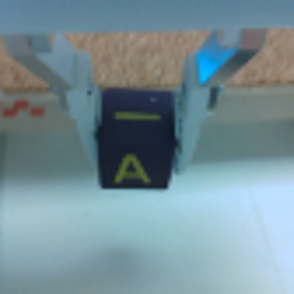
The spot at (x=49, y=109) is 3.7 inches above the table.
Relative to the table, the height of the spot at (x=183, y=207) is 0.0 inches.
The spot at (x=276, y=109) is 3.3 inches above the table.
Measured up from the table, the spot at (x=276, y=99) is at 3.7 inches.
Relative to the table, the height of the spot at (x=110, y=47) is 4.2 inches.
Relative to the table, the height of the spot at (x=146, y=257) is 0.0 inches.
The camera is 11.0 inches above the table.
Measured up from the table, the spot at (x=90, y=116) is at 6.0 inches.
